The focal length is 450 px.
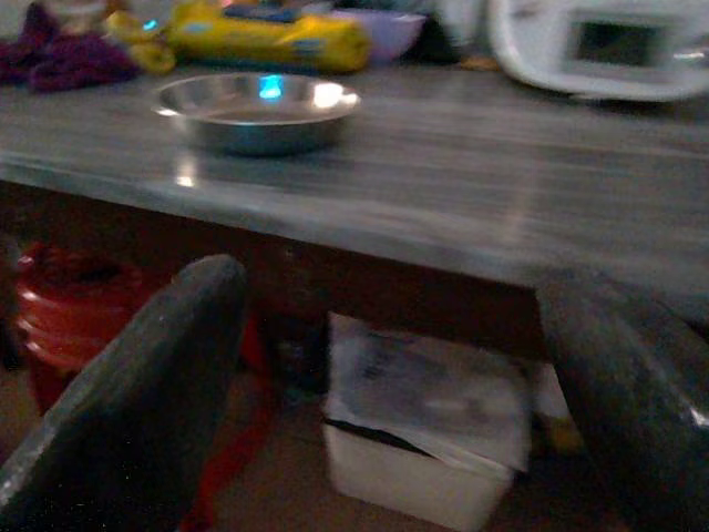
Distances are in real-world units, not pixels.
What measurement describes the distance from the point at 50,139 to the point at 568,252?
36.4 centimetres

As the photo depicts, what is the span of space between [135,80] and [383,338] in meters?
0.561

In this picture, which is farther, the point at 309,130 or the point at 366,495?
the point at 366,495

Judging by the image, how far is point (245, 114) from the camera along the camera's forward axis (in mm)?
382

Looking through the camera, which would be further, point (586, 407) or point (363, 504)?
point (363, 504)

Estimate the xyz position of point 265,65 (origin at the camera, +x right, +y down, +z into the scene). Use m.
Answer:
(-0.112, -0.244, 0.564)

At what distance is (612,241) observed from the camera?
244mm

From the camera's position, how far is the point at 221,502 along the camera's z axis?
0.821m

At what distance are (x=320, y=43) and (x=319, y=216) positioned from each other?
1.226 ft

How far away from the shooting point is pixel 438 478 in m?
0.672

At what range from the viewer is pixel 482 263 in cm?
23.5

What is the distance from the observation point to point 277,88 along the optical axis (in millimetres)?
391

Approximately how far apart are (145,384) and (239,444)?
34.81 inches

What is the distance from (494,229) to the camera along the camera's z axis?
246 millimetres

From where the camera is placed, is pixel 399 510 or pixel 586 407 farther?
pixel 399 510

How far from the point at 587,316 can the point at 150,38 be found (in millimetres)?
622

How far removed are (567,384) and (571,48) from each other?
22.03 inches

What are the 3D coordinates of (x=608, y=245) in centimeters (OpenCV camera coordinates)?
(13.7, -0.8, 24.0)

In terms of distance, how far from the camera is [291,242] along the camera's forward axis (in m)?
0.264

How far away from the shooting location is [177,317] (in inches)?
2.78

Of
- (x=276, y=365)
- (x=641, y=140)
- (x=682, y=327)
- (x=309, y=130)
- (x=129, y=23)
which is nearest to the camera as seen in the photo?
(x=682, y=327)

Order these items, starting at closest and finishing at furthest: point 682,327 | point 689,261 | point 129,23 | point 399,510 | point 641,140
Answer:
point 682,327, point 689,261, point 641,140, point 129,23, point 399,510

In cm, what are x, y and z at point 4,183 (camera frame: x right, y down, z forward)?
(-23.4, -5.1, 30.0)
